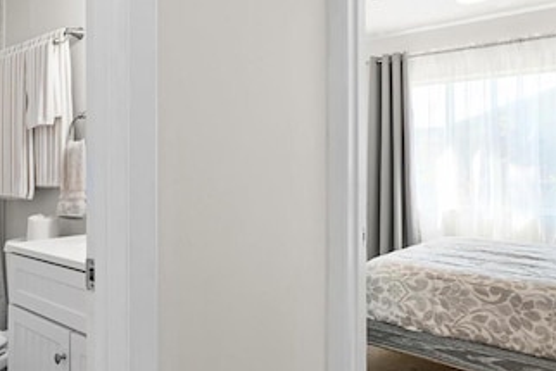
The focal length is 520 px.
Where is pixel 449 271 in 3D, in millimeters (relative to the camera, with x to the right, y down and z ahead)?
(805, 417, 2769)

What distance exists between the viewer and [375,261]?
3057mm

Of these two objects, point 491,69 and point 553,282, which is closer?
point 553,282

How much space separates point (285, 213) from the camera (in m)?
1.24

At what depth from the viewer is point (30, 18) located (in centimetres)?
228

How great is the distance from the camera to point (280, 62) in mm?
1218

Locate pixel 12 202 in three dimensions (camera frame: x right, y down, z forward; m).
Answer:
(-1.39, 0.09, 2.53)

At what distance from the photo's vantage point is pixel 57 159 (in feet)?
6.53

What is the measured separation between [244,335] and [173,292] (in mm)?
231

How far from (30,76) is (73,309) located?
3.74ft

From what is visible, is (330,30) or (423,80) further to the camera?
(423,80)

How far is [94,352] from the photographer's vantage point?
931 mm

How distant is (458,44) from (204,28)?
426cm

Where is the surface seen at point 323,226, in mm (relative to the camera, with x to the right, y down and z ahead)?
(105, 103, 1372)

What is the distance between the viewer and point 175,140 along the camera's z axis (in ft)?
3.17

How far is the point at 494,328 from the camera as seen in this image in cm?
256

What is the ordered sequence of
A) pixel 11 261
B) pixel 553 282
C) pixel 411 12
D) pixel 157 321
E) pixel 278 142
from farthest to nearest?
1. pixel 411 12
2. pixel 553 282
3. pixel 11 261
4. pixel 278 142
5. pixel 157 321

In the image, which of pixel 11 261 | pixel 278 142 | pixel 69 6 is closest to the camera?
pixel 278 142

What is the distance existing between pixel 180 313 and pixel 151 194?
0.79ft

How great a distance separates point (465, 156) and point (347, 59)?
3.71 m

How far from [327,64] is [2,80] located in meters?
1.63

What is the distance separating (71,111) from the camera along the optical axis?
2.02 metres
